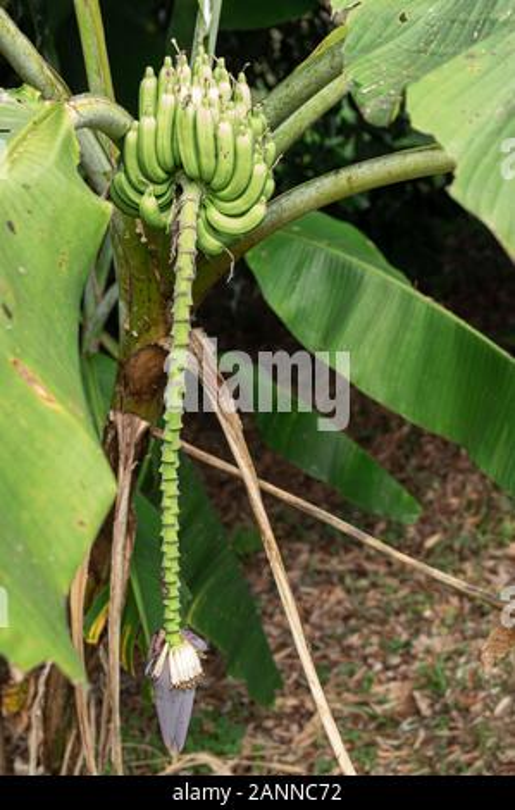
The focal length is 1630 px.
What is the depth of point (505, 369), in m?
3.382
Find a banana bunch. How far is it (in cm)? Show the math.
Location: (197, 150)
Edges: (181, 54), (214, 254)
Apparent size = sqrt((214 - 181)^2 + (254 - 54)^2) = 203 px
True size: about 30.8 cm
Depth = focal length * true size / apparent size = 1630 * 30.8 / 203 = 247.3 cm
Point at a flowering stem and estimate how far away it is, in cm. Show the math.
Location: (178, 409)
Edges: (167, 640), (185, 178)
Apparent size = sqrt((185 - 167)^2 + (640 - 178)^2) = 462 px
True size: about 62.0 cm
Depth = focal length * true size / apparent size = 1630 * 62.0 / 462 = 218.7 cm
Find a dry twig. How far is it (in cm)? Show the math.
Location: (267, 533)
Edges: (195, 330), (347, 774)
Apparent size = sqrt((347 - 195)^2 + (774 - 330)^2) = 469 px
True size: about 83.4 cm
Depth = focal length * true size / apparent size = 1630 * 83.4 / 469 = 289.9 cm
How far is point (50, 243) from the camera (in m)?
2.163
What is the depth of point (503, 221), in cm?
206.4
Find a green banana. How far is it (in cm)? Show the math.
Location: (205, 142)
Edges: (204, 100), (209, 181)
Apparent size = sqrt((209 - 204)^2 + (181 - 100)^2) = 81 px
True size: about 12.1 cm
Depth = focal length * true size / apparent size = 1630 * 12.1 / 81 = 243.5 cm
